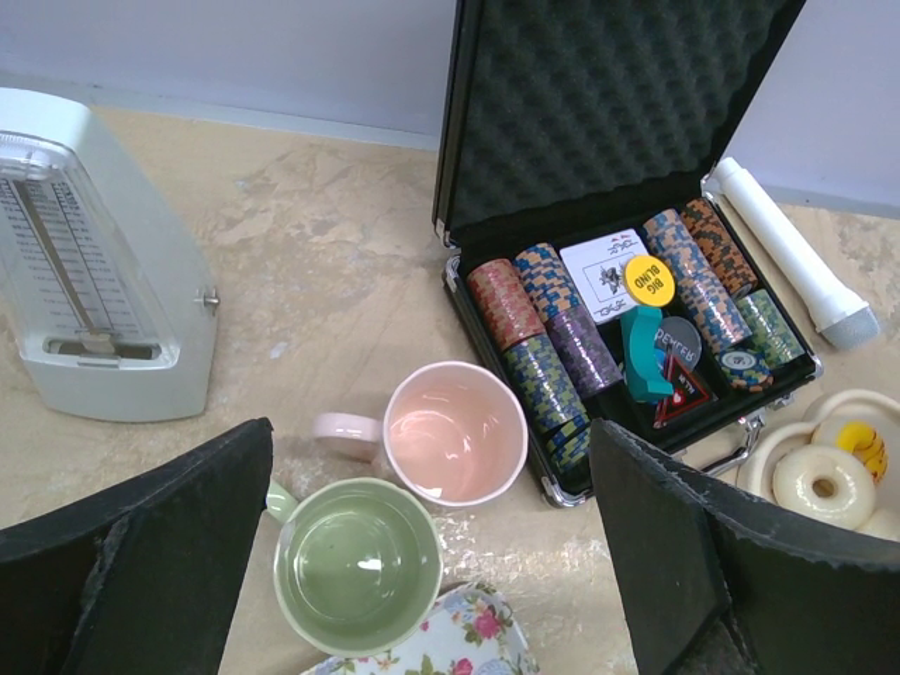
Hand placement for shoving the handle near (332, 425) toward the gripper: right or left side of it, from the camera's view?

Left

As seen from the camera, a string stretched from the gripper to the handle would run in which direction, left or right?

Left

